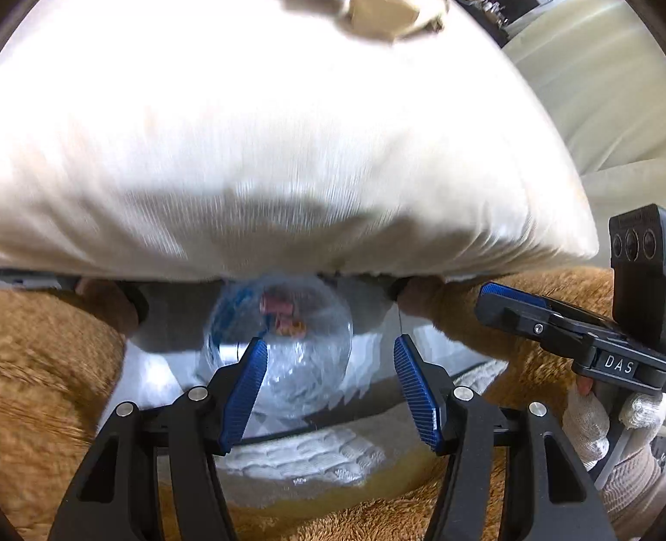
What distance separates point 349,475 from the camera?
28.2 centimetres

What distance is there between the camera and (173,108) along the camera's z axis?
8.4cm

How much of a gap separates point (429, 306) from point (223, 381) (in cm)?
49.9

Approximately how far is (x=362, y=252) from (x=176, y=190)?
0.415 feet

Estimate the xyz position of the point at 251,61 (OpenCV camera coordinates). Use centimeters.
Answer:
(-4.2, -10.8, 10.2)

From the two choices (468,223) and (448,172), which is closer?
(448,172)

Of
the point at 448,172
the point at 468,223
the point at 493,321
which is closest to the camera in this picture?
the point at 493,321

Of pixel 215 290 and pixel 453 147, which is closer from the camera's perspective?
pixel 453 147

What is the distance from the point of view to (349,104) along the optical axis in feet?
0.410

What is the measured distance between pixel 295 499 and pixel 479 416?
284 millimetres

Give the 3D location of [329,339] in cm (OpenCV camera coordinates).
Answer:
(-0.6, 12.7, 48.6)

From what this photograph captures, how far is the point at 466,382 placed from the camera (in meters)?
0.564

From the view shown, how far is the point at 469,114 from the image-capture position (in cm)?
18.7

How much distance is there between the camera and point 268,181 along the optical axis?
0.111 m

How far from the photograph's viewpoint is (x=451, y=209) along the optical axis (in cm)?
16.4

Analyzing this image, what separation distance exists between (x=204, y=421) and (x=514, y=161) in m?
0.316

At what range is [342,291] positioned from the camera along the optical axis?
24.81 inches
